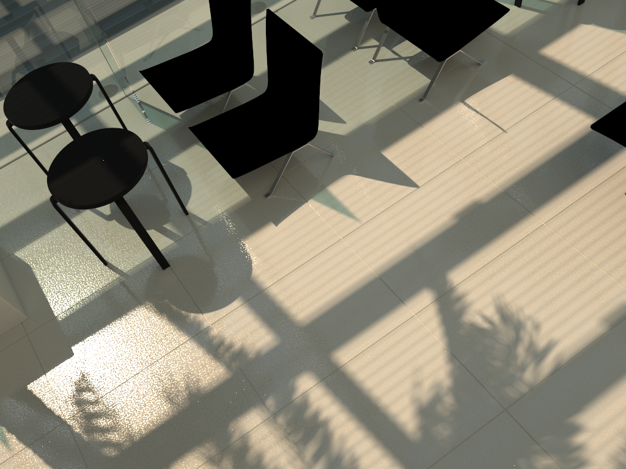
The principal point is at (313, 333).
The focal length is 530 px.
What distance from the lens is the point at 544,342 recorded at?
129 inches

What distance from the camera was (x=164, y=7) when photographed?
4631mm

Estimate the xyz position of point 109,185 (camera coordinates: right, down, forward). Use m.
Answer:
(-1.29, -0.94, 3.38)

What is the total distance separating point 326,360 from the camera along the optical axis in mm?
3449

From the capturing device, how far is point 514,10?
4724mm

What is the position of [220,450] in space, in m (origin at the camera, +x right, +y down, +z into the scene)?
(-0.57, 0.72, 3.28)

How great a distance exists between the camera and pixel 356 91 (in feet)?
14.9

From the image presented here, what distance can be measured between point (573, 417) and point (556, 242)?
4.04ft

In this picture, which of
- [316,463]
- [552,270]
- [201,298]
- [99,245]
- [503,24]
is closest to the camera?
[316,463]

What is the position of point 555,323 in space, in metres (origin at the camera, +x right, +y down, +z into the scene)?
(1.51, -0.06, 3.33)

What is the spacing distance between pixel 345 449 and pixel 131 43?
400 cm

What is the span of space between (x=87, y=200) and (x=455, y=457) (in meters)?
2.74

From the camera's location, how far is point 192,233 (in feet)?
13.5

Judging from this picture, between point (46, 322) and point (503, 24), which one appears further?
point (503, 24)

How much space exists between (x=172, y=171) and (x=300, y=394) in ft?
7.64

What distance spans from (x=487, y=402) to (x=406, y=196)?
1664 millimetres

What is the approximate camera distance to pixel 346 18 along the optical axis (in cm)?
504

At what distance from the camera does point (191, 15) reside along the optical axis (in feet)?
15.8

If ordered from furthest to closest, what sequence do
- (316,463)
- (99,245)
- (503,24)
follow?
(503,24)
(99,245)
(316,463)

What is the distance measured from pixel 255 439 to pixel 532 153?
9.50ft

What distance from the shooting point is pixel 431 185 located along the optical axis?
3967 mm

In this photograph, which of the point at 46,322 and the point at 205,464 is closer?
the point at 205,464

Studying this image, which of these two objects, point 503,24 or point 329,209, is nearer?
point 329,209
